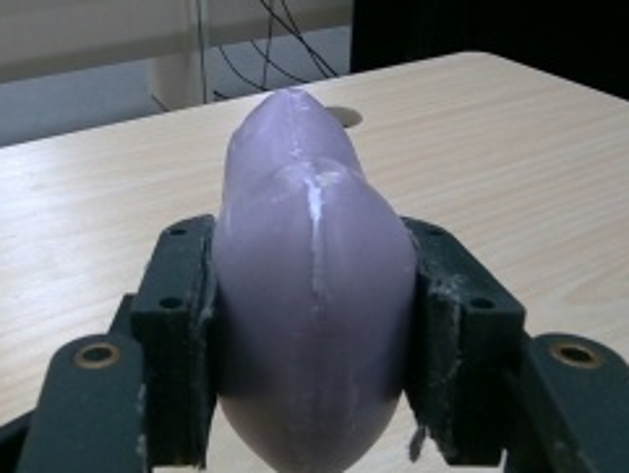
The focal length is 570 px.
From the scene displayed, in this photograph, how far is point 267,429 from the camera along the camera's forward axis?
82 millimetres

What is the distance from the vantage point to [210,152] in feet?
1.471

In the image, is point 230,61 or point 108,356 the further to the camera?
point 230,61

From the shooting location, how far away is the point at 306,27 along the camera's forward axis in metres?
1.969

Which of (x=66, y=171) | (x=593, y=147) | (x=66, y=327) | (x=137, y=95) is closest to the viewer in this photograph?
(x=66, y=327)

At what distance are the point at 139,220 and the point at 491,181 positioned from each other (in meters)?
0.248

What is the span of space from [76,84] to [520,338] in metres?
2.905

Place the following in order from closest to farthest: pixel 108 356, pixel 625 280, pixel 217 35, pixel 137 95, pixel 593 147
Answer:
pixel 108 356
pixel 625 280
pixel 593 147
pixel 217 35
pixel 137 95

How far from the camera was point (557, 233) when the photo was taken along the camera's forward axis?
1.196 feet

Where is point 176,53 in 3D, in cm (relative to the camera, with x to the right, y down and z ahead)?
(-46.0, -60.6, 182.6)

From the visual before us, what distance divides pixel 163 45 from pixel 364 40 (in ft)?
2.144

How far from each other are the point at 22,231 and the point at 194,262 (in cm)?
31.1

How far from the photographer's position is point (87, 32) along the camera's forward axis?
1657 mm

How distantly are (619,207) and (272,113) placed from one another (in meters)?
0.351

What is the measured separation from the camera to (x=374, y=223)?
8.1 centimetres

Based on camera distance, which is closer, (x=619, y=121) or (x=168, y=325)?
(x=168, y=325)

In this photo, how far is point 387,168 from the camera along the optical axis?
432mm

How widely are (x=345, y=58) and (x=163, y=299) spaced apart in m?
2.063

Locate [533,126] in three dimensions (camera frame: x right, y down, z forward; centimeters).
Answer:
(18.4, -9.3, 49.9)

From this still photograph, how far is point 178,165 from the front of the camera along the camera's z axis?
42.7 cm

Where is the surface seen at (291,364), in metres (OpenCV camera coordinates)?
(-0.003, 0.017, 0.076)

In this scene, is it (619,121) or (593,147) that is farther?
(619,121)

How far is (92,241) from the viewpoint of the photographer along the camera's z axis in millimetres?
341
